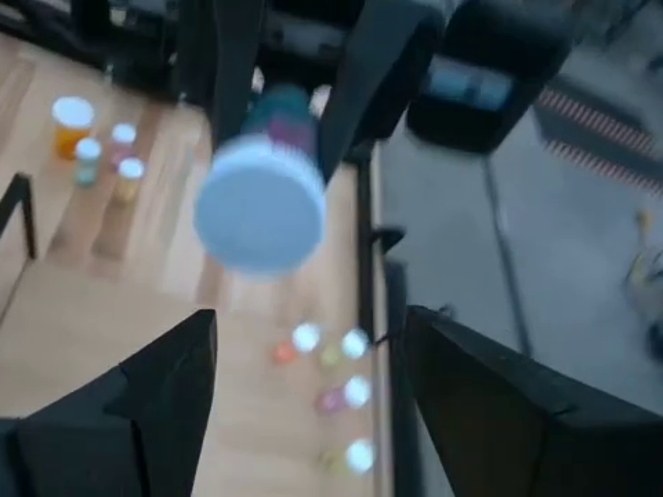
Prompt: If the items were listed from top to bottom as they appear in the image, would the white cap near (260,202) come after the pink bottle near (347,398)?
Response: No

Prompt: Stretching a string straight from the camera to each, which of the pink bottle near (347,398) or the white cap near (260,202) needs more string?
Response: The pink bottle

